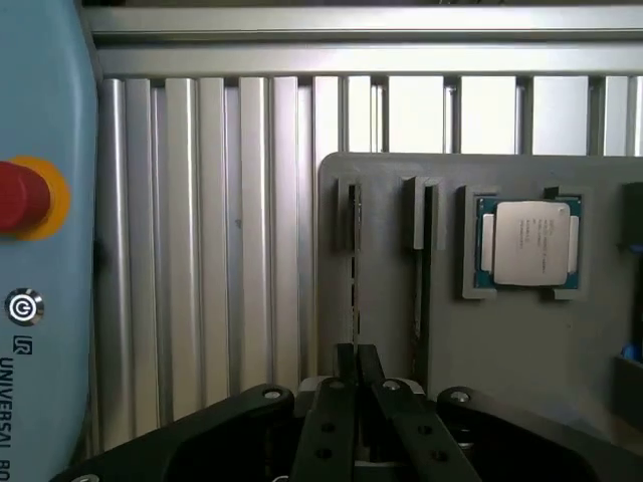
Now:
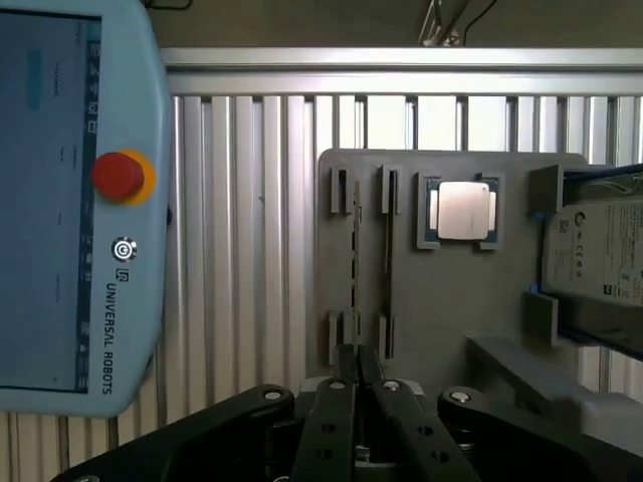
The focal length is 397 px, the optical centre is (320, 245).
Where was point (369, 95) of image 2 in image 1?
[391, 76]
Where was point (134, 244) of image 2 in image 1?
[38, 299]
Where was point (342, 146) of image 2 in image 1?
[352, 147]
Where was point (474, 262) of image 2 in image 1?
[544, 316]
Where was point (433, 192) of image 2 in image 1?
[487, 216]
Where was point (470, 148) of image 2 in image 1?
[536, 149]
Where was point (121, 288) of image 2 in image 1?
[21, 364]
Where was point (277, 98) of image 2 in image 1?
[259, 81]
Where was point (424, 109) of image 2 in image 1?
[469, 95]
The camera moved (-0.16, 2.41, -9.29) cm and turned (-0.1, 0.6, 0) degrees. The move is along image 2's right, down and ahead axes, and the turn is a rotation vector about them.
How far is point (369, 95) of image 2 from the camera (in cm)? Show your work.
In image 1: (391, 76)
Lens distortion: small
With the camera's turn undone = (391, 76) rotated by (0.1, -0.6, 0) degrees = (387, 75)
Shift in y = 75 - 95 = -20 px
Pixels from centre = 75 - 245 = -170 px
Depth = (focal length * move down - pixels from centre * move ahead) / shift = (397 * 2.41 - (-170) * (-9.29)) / (-20) = (956.77 - 1579.3) / (-20) = -622.53 / (-20) = 31.1 cm
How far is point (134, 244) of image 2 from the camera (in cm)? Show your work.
In image 1: (38, 299)
Lens distortion: small
With the camera's turn undone = (38, 299) rotated by (0.1, -0.6, 0) degrees = (32, 299)
Shift in x = 32 - 134 = -102 px
Pixels from centre = 32 - 320 = -288 px
Depth = (focal length * move right - pixels from centre * move ahead) / shift = (397 * (-0.16) - (-288) * (-9.29)) / (-102) = (-63.52 - 2675.52) / (-102) = -2739.04 / (-102) = 26.9 cm
